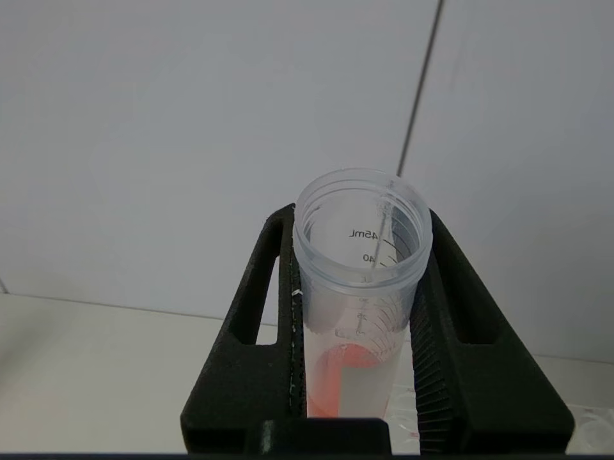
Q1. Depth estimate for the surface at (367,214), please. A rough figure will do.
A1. About 12 cm.

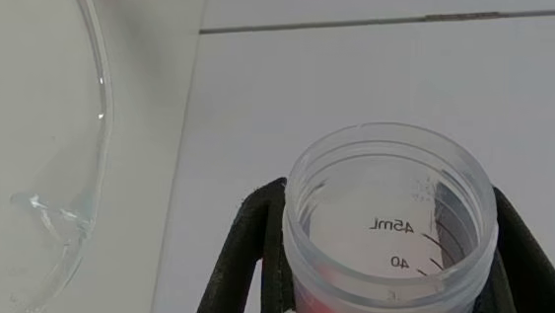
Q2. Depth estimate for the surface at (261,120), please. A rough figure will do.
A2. About 40 cm.

